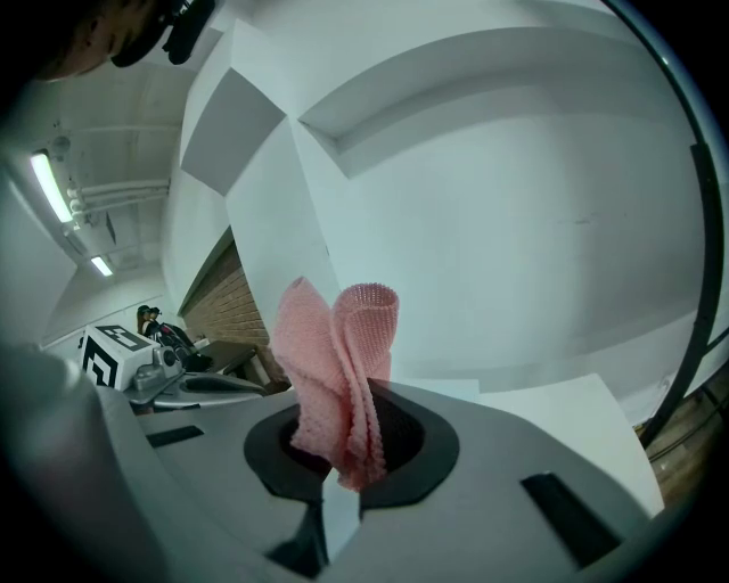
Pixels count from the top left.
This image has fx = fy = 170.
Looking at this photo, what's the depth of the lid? I can't find the lid in this picture.
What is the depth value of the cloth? Roughly 92 mm
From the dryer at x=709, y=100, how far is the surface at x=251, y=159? The camera can't see the dryer from here.
